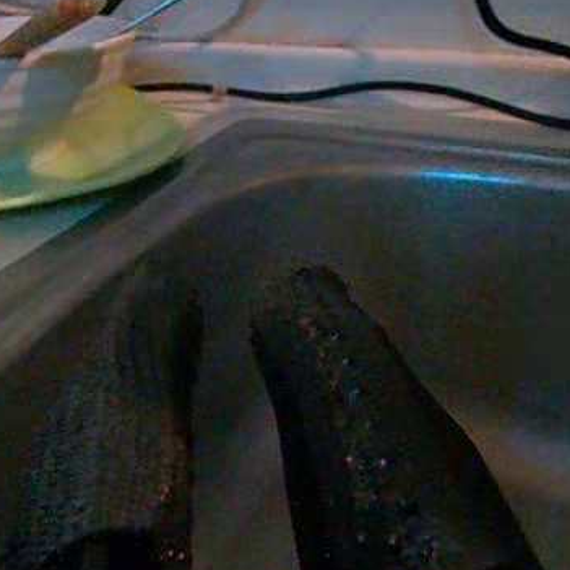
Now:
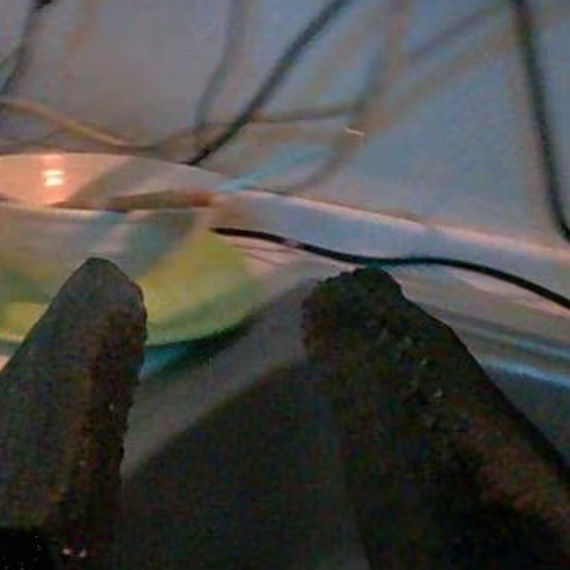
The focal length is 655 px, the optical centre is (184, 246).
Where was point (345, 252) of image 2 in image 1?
[275, 92]
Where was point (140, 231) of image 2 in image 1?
[41, 79]
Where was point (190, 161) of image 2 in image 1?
[99, 11]
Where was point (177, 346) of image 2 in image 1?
[104, 200]
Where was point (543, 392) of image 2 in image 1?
[482, 194]
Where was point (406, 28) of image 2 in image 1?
out of view
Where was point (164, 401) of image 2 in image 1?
[93, 252]
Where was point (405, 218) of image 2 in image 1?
[333, 46]
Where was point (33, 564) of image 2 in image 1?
on the gripper
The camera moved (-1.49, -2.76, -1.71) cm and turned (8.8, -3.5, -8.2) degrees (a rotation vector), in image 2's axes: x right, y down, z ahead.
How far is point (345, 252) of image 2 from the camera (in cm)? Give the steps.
Match in image 1: (275, 92)
Lens distortion: small
Corrected for the turn = (275, 92) rotated by (-8.8, 3.5, 8.2) degrees = (327, 211)
Disparity in y = 211 - 252 = -41 px
Pixels from centre = 211 - 246 = -35 px
Depth = (focal length * move down - pixels from centre * move ahead) / disparity = (655 * (-2.76) - (-35) * (-1.71)) / (-41) = (-1807.8 - 59.85) / (-41) = -1867.65 / (-41) = 45.6 cm
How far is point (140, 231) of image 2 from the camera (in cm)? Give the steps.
Match in image 1: (41, 79)
Lens distortion: small
Corrected for the turn = (41, 79) rotated by (-8.8, 3.5, 8.2) degrees = (103, 169)
Disparity in y = 169 - 231 = -62 px
Pixels from centre = 169 - 246 = -77 px
Depth = (focal length * move down - pixels from centre * move ahead) / disparity = (655 * (-2.76) - (-77) * (-1.71)) / (-62) = (-1807.8 - 131.67) / (-62) = -1939.47 / (-62) = 31.3 cm
